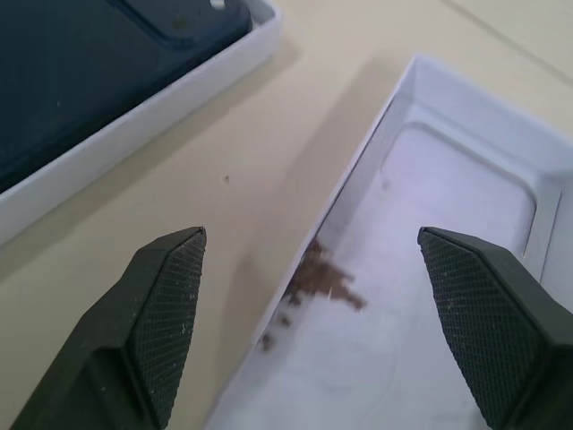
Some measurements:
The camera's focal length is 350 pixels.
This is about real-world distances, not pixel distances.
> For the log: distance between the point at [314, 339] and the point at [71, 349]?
0.091 m
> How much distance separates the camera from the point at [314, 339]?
0.130 m
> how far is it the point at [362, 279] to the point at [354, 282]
0.004 m
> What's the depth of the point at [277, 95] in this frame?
0.173 m
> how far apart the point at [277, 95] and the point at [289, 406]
0.135 m
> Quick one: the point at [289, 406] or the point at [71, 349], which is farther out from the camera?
the point at [289, 406]
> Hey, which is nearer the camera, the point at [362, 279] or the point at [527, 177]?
the point at [362, 279]
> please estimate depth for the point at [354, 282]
0.143 m
